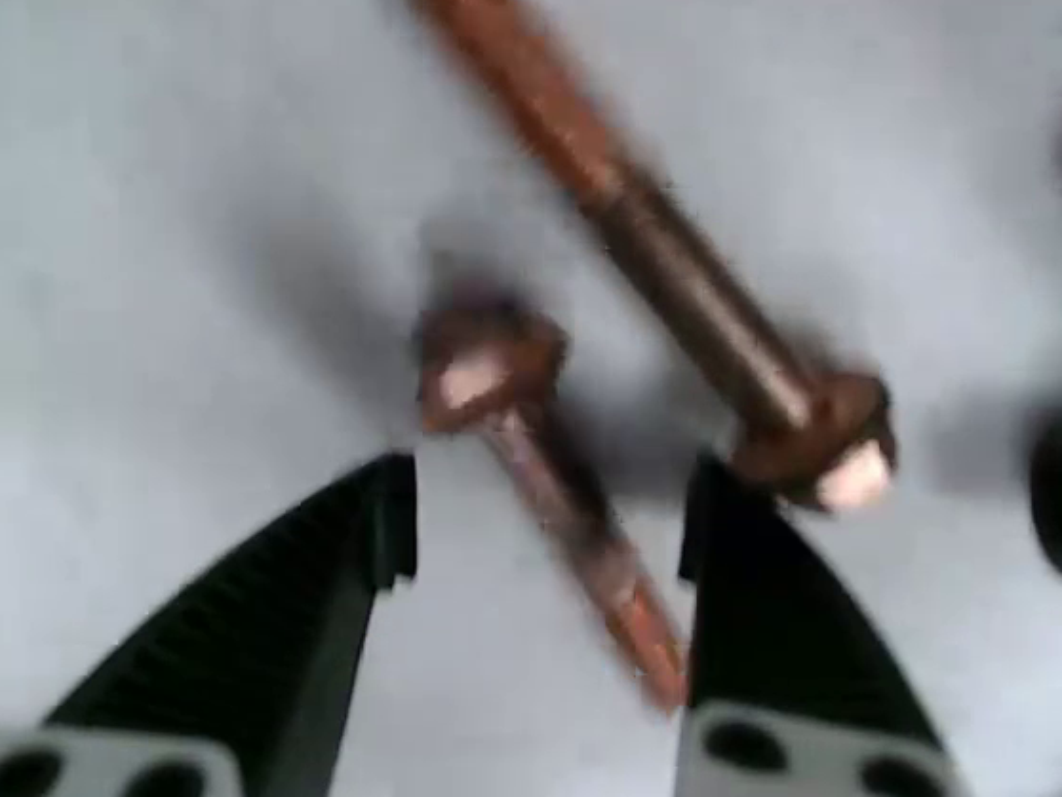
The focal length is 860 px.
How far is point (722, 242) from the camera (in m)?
0.10
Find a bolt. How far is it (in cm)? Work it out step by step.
Position in the image: (815, 436)
Edge pixels: (419, 7), (875, 497)
Size in pixels = √((875 − 419)² + (497 − 7)²) = 669 px
Real size ≈ 7.3 cm
Depth = focal length × real size ÷ size in pixels = 860 × 7.3 ÷ 669 = 9.4 cm
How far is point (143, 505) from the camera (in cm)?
14.4
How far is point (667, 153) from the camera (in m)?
0.10
